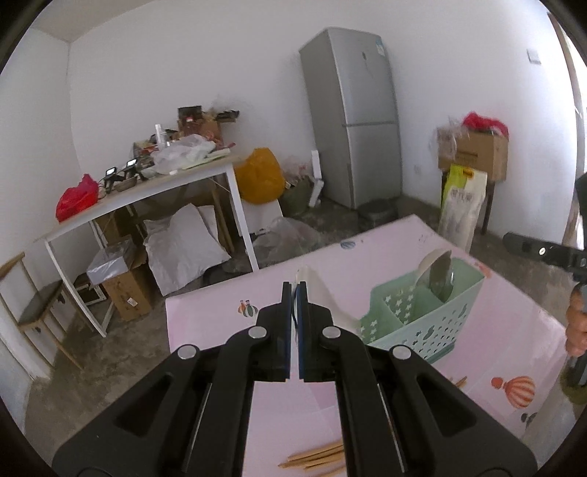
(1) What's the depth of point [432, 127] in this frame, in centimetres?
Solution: Approximately 146.4 centimetres
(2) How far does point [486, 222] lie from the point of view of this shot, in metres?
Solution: Approximately 1.183 metres
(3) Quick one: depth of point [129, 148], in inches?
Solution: Approximately 61.7 inches
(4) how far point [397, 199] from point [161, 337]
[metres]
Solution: Approximately 2.191 metres
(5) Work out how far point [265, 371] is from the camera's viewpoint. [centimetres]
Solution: Approximately 6.4 centimetres
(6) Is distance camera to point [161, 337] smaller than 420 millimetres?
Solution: Nope
